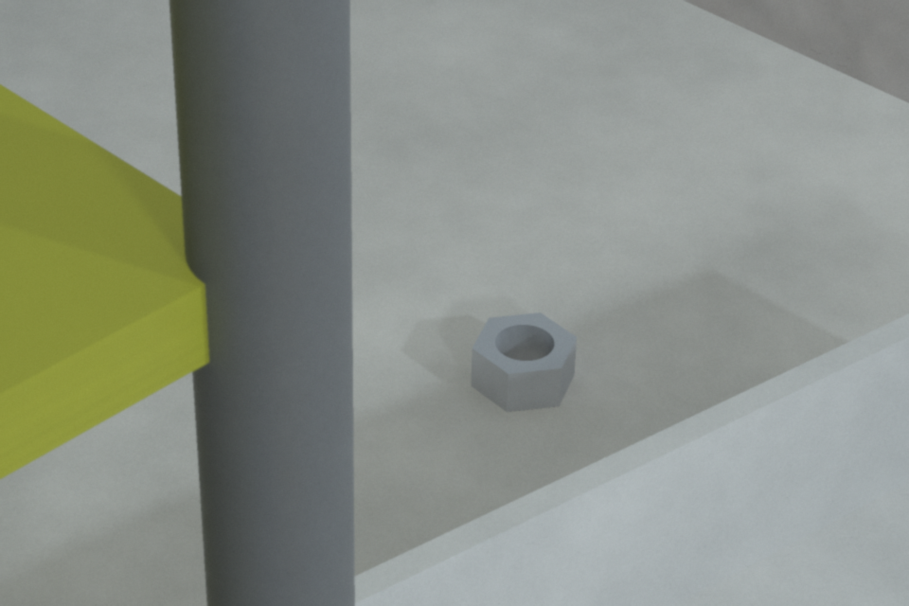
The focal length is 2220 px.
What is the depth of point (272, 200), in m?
0.27
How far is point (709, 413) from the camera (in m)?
0.52
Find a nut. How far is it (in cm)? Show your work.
Pixel: (524, 362)
Endpoints: (472, 362), (575, 362)
Size in the image = 575 − 472 = 103 px
Physical size ≈ 2.8 cm
Distance from the camera = focal length × physical size / size in the image = 2220 × 2.8 / 103 = 60.3 cm
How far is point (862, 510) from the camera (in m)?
0.57
